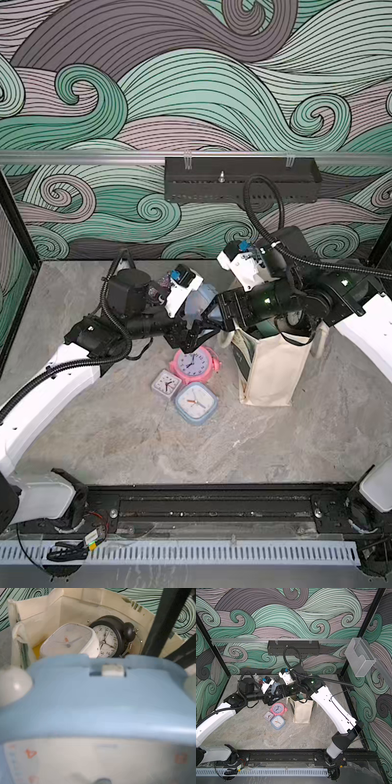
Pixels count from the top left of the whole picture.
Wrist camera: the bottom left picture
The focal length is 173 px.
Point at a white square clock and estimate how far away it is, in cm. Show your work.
Location: (72, 642)
Opposite edges: (44, 641), (98, 640)
Span in pixels = √((98 − 44)² + (641 − 640)²) = 54 px
Real span ≈ 10.0 cm
Depth = focal length × real span / span in pixels = 173 × 10.0 / 54 = 32.0 cm
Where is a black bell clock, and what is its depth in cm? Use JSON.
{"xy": [109, 635], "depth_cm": 34.4}
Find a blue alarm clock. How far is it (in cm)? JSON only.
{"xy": [106, 711], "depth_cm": 4.5}
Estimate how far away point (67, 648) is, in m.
0.307
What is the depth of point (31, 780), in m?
0.063
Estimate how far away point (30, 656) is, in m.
0.226
